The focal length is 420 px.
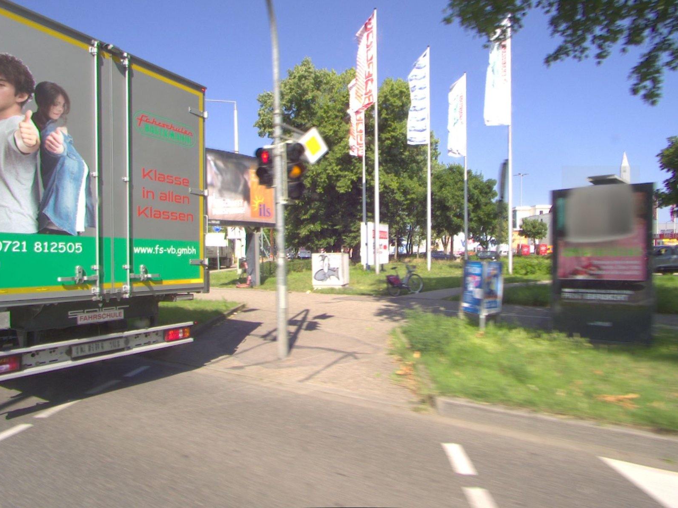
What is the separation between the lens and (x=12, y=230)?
383cm

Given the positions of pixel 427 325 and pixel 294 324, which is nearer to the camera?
pixel 427 325

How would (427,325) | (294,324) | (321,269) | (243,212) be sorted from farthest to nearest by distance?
(243,212) → (321,269) → (294,324) → (427,325)

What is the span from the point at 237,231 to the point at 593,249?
2257 cm

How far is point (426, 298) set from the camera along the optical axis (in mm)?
12476

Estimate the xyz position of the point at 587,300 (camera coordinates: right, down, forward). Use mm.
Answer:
(3932, 715, 6470)

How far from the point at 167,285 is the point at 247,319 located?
486 cm

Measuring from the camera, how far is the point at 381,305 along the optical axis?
11213 mm

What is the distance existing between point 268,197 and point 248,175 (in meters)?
1.28

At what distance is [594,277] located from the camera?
6.44 metres

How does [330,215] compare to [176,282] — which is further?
[330,215]

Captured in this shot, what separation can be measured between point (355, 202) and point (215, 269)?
3946 cm

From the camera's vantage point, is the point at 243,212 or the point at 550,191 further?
the point at 243,212

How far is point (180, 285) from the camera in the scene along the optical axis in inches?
195

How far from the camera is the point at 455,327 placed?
6.31 metres

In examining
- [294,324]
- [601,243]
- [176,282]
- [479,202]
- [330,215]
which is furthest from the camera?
[330,215]

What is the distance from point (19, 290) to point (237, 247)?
28.3 m

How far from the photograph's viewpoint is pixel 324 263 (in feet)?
49.6

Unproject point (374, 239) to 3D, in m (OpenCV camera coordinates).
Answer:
(1.74, -0.69, 20.51)

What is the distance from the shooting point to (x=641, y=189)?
6.05m

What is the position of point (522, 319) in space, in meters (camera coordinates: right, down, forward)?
(3.89, 1.35, 8.70)

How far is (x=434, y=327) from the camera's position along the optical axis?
677 centimetres

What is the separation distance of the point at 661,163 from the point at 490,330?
601 inches
